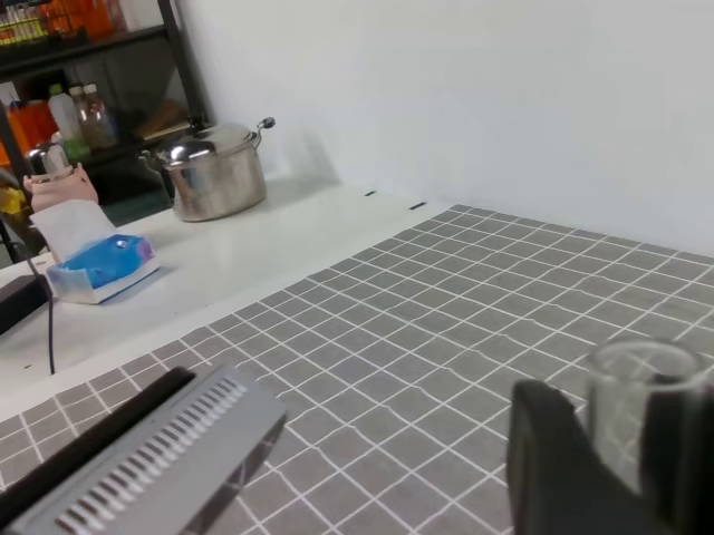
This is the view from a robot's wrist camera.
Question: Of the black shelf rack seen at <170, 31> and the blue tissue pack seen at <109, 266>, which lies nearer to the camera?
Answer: The blue tissue pack

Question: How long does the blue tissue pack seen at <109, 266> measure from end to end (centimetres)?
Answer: 15.6 cm

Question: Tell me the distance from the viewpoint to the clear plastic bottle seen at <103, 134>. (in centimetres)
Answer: 201.1 cm

